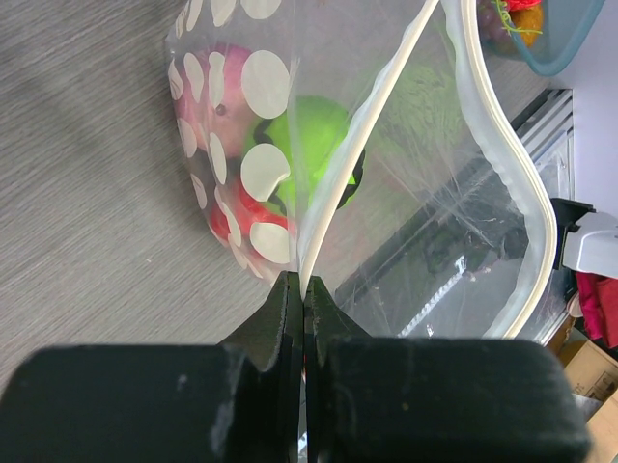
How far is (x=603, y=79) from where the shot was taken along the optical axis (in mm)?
600

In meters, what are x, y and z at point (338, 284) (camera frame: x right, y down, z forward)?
(0.034, 0.061, 0.456)

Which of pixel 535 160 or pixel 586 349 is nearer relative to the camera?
pixel 535 160

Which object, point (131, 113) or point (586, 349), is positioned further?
point (586, 349)

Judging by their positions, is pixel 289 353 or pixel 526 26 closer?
pixel 289 353

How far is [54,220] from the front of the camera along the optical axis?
0.268 metres

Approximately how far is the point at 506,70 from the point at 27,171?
0.572 meters

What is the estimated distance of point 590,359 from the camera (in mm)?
1196

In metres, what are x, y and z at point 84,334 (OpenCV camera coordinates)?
(-0.181, 0.081, 0.301)

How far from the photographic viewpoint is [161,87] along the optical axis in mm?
284

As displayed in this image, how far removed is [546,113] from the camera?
2.036 feet

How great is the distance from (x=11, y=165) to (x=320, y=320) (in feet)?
0.847

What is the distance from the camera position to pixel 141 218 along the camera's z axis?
30.2cm

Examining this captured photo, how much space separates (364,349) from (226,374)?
0.49 inches

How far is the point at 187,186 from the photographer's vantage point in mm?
316

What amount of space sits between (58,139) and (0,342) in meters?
0.153

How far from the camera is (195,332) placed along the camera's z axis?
359 mm

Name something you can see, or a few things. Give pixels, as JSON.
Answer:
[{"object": "whitish zipper", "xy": [359, 145]}, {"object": "green fruit", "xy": [314, 135]}]
